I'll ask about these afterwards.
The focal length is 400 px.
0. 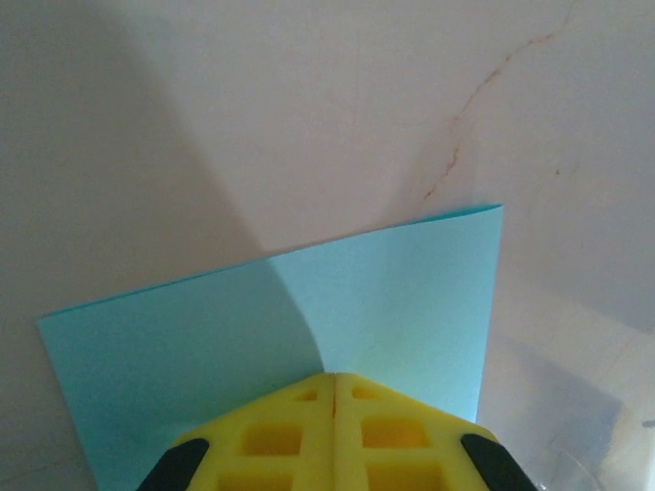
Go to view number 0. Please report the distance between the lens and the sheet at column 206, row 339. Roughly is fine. 7 centimetres.
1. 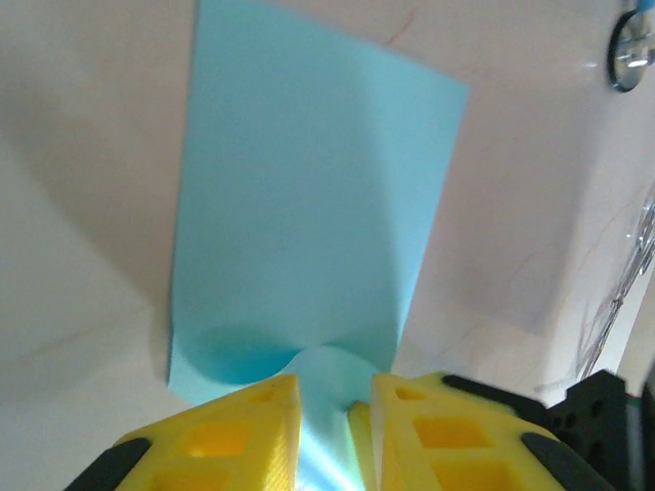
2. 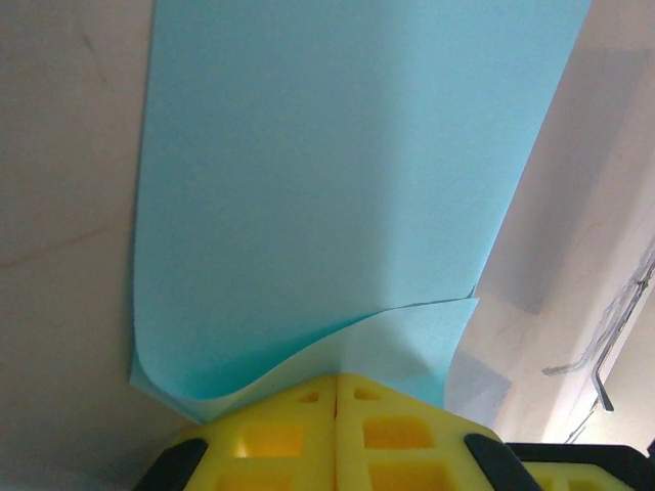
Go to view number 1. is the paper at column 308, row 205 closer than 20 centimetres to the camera Yes.
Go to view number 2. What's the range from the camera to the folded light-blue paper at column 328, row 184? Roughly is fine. 7 centimetres.
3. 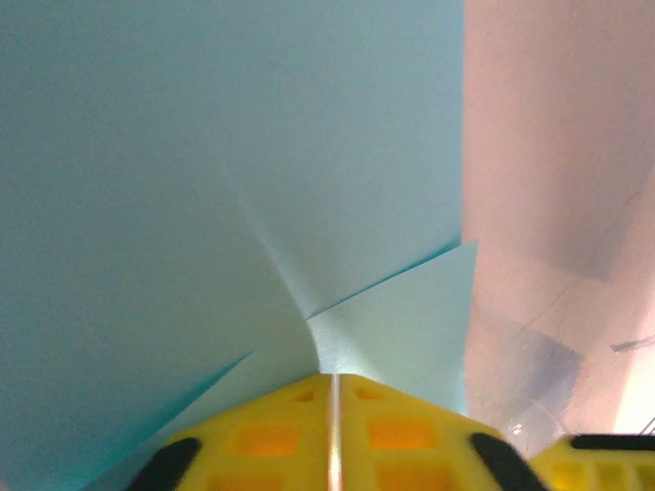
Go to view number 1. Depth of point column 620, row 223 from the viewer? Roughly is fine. 36 centimetres.
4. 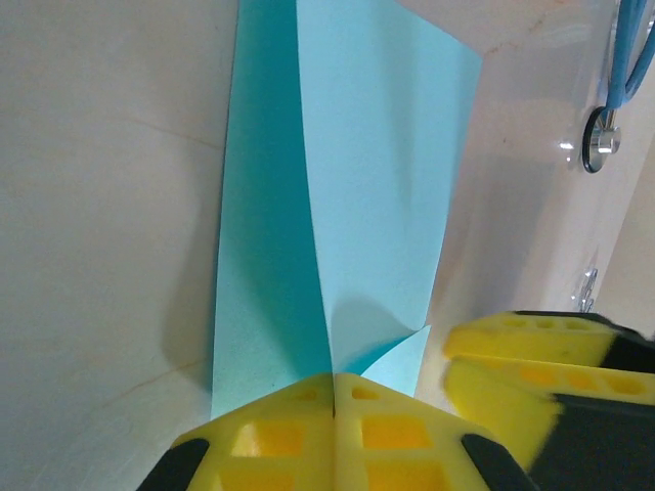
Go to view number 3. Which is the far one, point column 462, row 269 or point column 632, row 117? Point column 632, row 117.
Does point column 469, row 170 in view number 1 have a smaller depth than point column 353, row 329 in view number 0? No.
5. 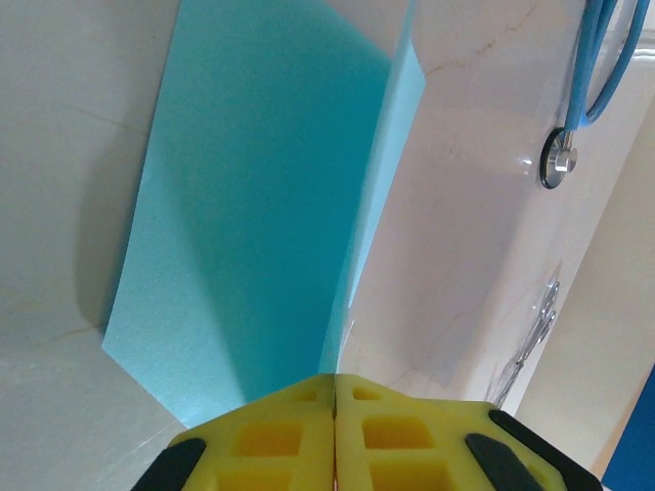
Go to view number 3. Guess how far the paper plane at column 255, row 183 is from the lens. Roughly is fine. 7 centimetres.
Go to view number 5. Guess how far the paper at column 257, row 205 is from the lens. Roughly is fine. 12 centimetres.
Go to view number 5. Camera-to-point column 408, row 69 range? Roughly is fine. 15 centimetres.
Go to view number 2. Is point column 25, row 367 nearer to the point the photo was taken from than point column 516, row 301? Yes.
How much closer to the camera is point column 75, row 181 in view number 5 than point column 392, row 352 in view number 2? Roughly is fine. 2 centimetres.
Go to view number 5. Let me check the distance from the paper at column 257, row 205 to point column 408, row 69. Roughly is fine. 8 centimetres.
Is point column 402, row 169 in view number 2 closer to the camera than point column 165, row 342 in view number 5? Yes.
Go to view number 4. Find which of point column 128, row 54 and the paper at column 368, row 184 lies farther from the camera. The paper at column 368, row 184.
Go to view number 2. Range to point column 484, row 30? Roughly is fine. 8 centimetres.
